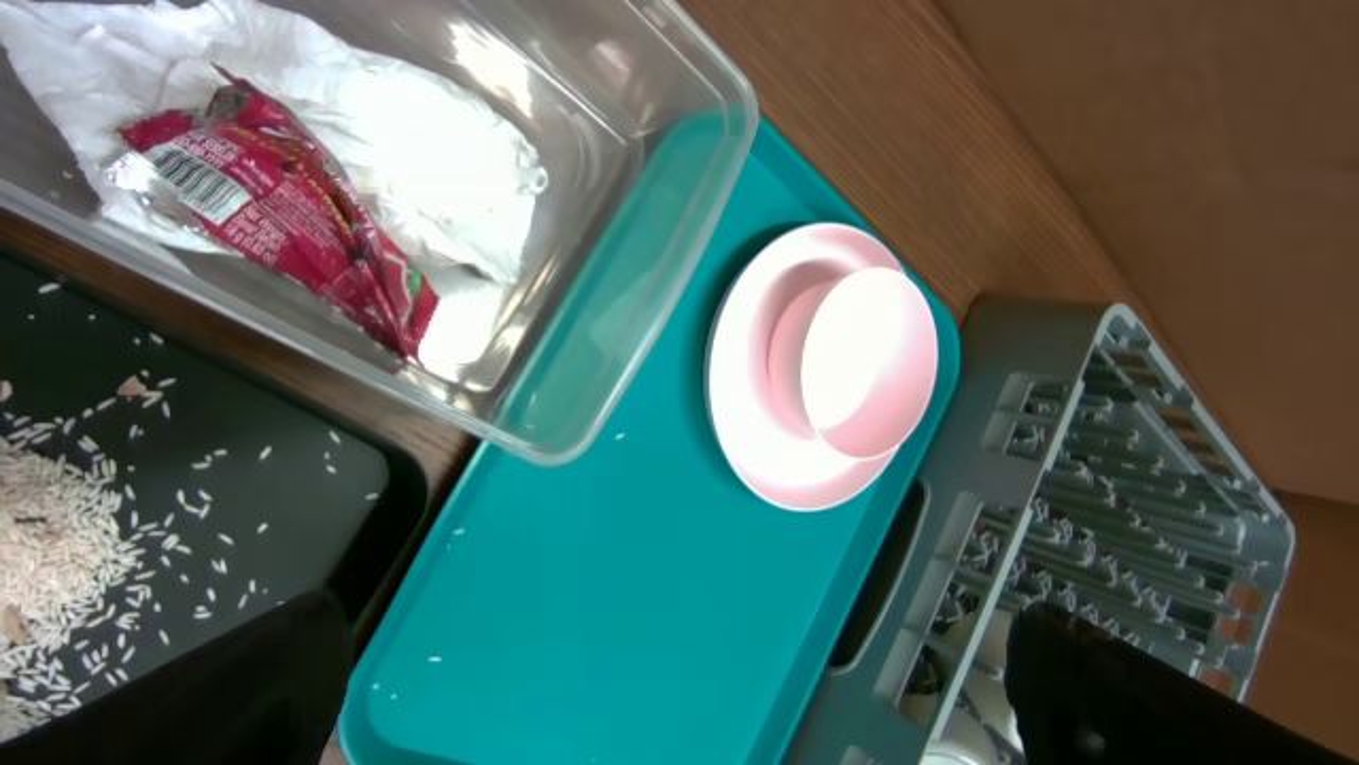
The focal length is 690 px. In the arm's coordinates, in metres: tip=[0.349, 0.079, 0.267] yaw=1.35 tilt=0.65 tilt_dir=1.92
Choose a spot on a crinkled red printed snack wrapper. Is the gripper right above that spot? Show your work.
Crinkled red printed snack wrapper: at (257, 179)
Where the gripper would land: (370, 393)
Offset right in the picture: about -0.042 m
Offset up in the picture: about 0.087 m
Picture right, in the arm's axes = (cos(yaw), sin(yaw)) = (cos(1.35), sin(1.35)) = (0.219, 0.976)
Picture up, in the arm's axes = (-sin(yaw), cos(yaw)) = (-0.976, 0.219)
Move = offset right * picture right + offset up * picture up = -0.042 * (0.219, 0.976) + 0.087 * (-0.976, 0.219) = (-0.094, -0.022) m
New position = tip + move = (0.349, 0.079) + (-0.094, -0.022) = (0.255, 0.057) m
Length of the move = sqrt((-0.094)^2 + (-0.022)^2) = 0.097 m
Lined up (within 0.02 m)? 0.097 >= 0.02, so no
